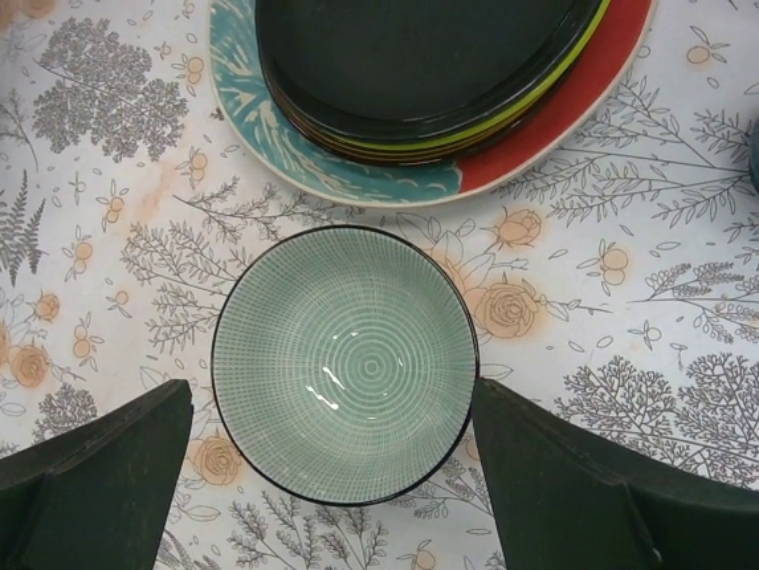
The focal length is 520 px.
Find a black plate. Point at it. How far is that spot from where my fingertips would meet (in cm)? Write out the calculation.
Where the fingertips would meet: pixel (330, 391), depth ≈ 14.9 cm
Black plate: pixel (368, 76), depth ≈ 22.1 cm
Forward = object depth − fingertip depth = 22.1 − 14.9 = 7.2 cm
Right of the fingertips ≈ 1.6 cm
Down from the fingertips ≈ -12.5 cm
Straight-line distance = √(forward² + right² + down²) = √(7.2² + 1.6² + (-12.5)²) = 14.5 cm
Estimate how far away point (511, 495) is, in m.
0.116
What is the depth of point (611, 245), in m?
0.233
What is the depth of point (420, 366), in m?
0.245
